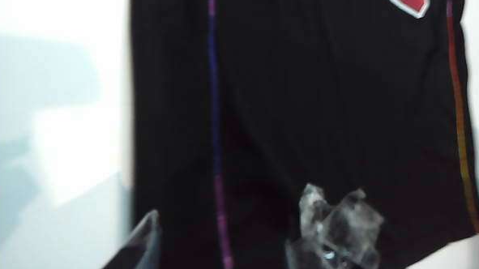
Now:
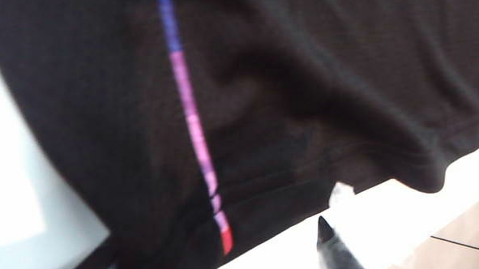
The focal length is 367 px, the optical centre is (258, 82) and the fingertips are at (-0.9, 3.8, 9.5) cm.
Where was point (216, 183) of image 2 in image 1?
[231, 265]
